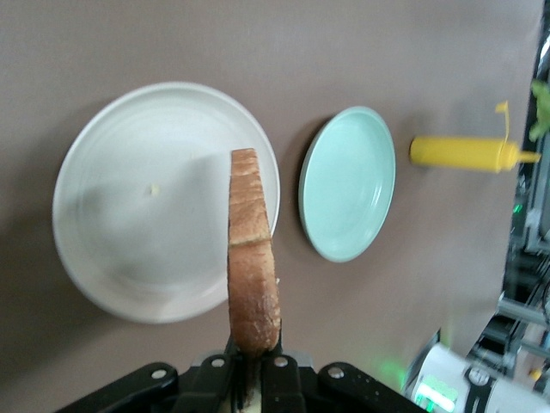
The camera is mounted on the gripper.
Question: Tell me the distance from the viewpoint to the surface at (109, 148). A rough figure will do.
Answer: 0.24 m

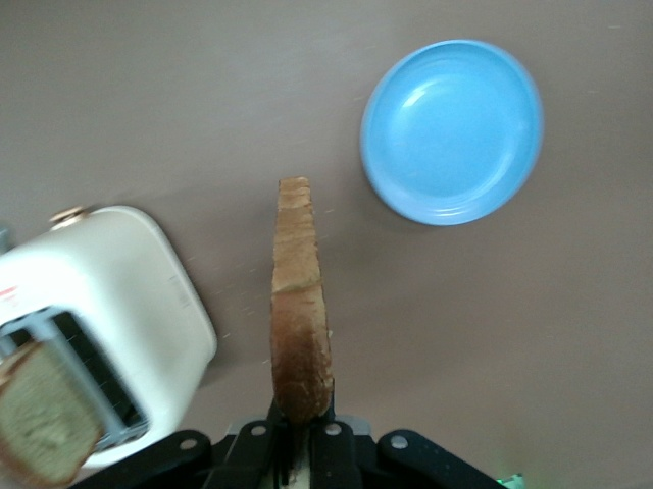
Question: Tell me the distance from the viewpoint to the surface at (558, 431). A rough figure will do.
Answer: 0.60 m

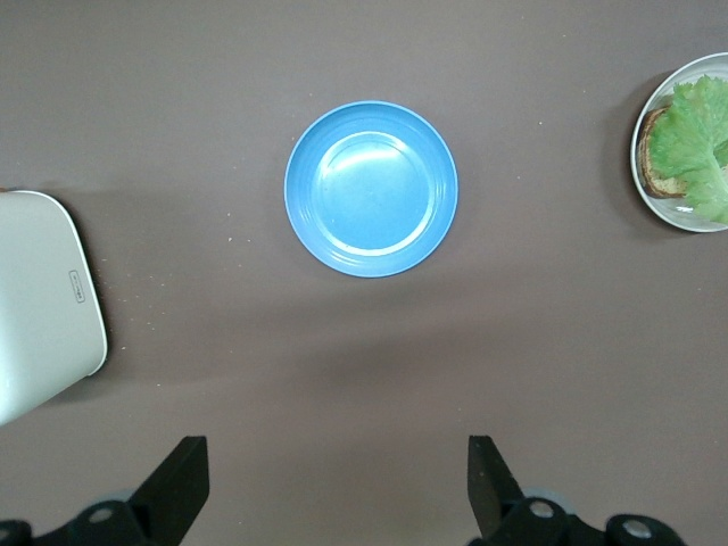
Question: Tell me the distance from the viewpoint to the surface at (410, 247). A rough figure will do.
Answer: 0.53 m

